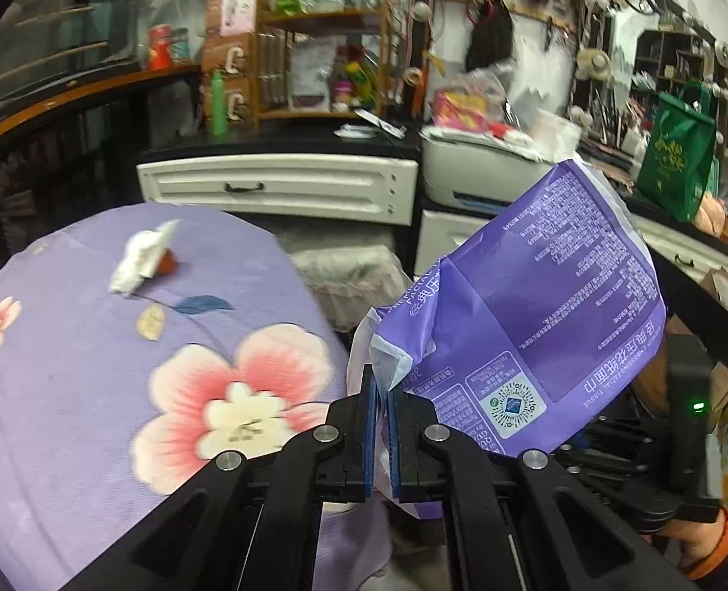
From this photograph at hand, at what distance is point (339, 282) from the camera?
75.7 centimetres

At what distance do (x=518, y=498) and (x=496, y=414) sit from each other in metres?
0.060

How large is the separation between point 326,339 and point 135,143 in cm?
143.7

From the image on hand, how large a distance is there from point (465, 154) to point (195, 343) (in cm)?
54.0

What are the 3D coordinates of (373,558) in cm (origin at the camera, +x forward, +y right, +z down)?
(12.0, 0.3, 13.6)

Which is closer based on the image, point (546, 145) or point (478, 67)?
point (546, 145)

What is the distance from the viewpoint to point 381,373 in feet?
0.359

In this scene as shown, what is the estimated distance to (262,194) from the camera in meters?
0.686

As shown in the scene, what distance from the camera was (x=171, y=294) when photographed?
0.255m

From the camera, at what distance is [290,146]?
62.1 centimetres

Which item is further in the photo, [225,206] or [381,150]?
[225,206]

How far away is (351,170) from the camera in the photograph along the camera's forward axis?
0.621m

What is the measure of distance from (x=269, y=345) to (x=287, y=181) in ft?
1.762

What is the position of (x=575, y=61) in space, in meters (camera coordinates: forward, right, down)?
(0.604, 0.654, -0.746)

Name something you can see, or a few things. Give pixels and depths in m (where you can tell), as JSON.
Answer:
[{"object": "round table", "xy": [74, 410]}, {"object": "lace-covered stool", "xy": [350, 272]}, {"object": "purple tissue wrapper", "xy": [534, 308], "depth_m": 0.113}, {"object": "printer", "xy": [483, 165], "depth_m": 0.532}]

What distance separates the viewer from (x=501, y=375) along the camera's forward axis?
115 millimetres

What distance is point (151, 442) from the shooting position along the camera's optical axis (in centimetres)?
14.8

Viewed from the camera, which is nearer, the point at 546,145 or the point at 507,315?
the point at 507,315
